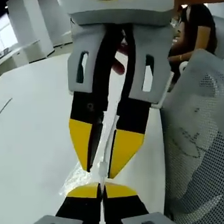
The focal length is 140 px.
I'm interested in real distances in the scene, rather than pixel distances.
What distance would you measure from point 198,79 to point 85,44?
20.7 cm

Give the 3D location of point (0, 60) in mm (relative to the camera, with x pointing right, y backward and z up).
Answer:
(-2665, -2287, 1334)

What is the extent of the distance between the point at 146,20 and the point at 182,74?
220mm

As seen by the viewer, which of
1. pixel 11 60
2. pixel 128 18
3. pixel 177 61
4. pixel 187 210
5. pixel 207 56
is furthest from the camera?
pixel 11 60

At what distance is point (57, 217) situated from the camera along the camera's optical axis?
0.161ft

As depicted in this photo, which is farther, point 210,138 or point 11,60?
point 11,60

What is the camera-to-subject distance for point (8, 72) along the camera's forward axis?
0.91m

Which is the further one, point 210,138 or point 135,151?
point 210,138

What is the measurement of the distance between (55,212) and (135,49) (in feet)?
0.82

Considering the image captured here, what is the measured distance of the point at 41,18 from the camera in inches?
126.50

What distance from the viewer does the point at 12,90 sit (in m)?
0.56

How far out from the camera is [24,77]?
650 mm

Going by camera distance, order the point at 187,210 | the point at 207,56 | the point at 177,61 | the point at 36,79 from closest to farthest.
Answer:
the point at 187,210 → the point at 207,56 → the point at 36,79 → the point at 177,61

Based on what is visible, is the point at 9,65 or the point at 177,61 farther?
the point at 9,65

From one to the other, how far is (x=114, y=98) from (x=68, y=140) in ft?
0.54

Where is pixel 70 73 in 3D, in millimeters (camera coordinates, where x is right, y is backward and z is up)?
(-33, -105, 32)

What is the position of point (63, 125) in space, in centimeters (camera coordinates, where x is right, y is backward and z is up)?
(-11.8, -31.3, -3.3)

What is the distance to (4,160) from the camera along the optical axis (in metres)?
0.25

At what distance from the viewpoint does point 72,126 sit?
0.353ft

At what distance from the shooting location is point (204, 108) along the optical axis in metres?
0.18

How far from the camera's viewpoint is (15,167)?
23.2cm

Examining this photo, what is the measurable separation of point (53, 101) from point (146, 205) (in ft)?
1.24

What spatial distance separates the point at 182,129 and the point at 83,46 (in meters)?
0.22
